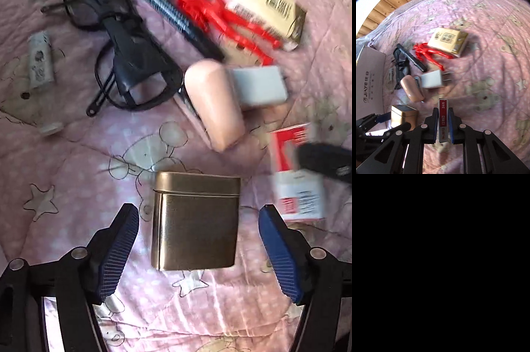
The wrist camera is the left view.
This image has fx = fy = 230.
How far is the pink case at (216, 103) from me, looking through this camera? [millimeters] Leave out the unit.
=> 133
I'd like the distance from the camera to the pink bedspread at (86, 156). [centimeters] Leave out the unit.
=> 13.7
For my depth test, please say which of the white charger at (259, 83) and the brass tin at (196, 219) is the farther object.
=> white charger
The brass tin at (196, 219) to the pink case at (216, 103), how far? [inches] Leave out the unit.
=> 2.6
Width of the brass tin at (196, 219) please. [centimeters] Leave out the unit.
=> 4.3
